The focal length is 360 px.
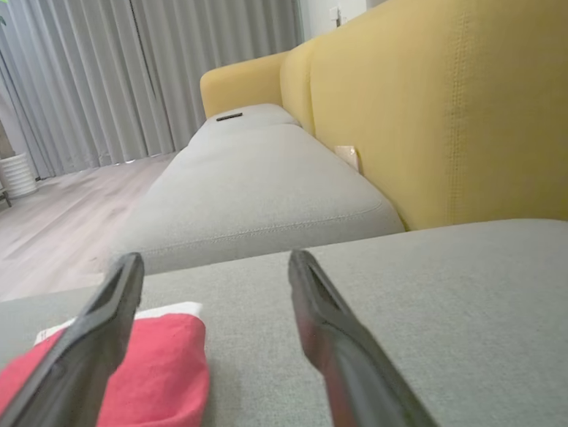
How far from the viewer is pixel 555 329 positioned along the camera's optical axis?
287 millimetres

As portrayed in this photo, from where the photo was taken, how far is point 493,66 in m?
0.519

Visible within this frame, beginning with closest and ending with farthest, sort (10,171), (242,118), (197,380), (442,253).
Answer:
(197,380) < (442,253) < (242,118) < (10,171)

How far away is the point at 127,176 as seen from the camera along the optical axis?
2.931 metres

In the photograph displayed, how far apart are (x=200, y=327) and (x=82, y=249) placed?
62.19 inches

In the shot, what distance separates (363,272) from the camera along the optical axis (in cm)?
38.7

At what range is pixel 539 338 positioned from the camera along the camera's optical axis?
0.279 metres

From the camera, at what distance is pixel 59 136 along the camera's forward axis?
11.579 feet

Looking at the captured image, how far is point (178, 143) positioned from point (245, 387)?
12.281 ft

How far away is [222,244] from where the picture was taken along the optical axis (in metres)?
0.628

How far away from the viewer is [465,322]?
0.979ft

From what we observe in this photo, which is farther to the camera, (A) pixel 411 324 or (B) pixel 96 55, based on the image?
(B) pixel 96 55

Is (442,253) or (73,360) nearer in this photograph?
(73,360)

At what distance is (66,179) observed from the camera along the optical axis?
3.382 meters

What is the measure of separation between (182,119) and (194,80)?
1.319 ft

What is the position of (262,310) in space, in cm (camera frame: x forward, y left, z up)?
(33.1, 2.0, -8.9)

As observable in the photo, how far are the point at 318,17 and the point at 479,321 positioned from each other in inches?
111.03

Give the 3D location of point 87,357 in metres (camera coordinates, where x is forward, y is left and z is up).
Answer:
(0.064, 0.039, -0.029)

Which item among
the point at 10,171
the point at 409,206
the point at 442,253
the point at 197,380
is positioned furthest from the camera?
the point at 10,171

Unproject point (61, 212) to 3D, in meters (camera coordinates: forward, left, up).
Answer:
(2.217, 1.504, 0.013)

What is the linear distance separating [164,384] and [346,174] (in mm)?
668

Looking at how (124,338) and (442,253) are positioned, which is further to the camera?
(442,253)

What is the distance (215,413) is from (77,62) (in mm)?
4045
